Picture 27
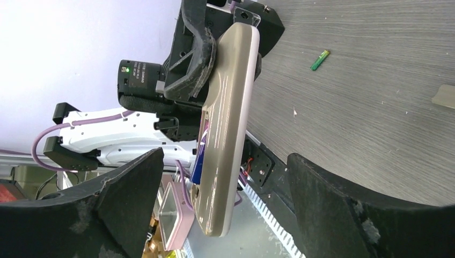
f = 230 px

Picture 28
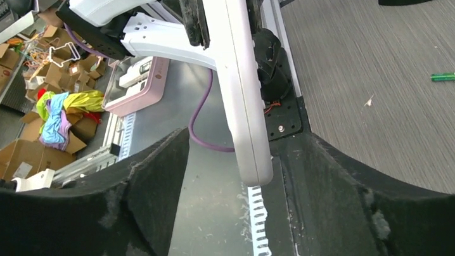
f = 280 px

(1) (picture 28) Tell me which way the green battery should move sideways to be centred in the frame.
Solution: left
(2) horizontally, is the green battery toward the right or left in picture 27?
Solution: right
